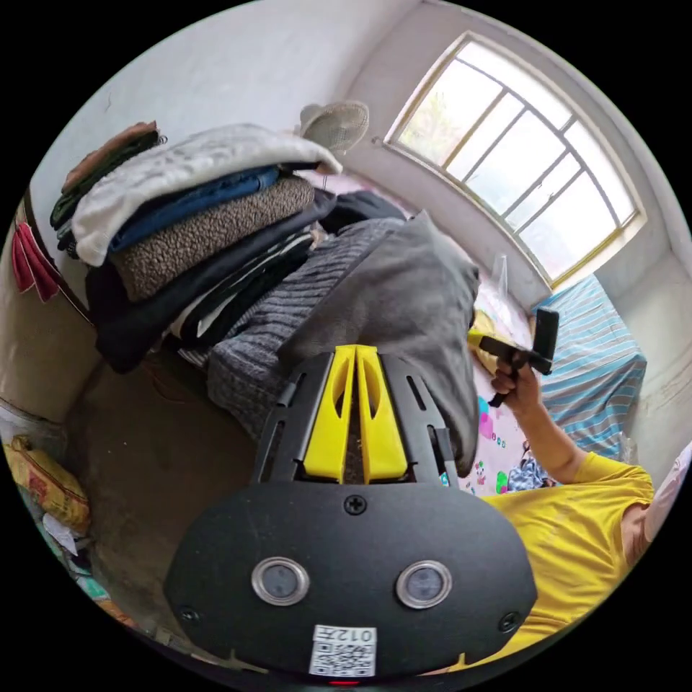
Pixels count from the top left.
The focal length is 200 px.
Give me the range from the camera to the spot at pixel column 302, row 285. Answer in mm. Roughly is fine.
~286 millimeters
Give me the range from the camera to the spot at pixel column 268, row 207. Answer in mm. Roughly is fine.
~268 millimeters
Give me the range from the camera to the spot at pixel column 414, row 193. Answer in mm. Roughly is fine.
~1670 millimeters
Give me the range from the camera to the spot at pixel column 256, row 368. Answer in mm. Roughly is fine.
~207 millimeters
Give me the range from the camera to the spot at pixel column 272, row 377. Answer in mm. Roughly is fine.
~197 millimeters
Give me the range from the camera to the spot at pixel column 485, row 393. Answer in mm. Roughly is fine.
~982 millimeters
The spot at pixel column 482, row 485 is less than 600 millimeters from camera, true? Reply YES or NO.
NO
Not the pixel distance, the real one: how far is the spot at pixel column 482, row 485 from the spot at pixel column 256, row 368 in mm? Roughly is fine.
~1116 millimeters
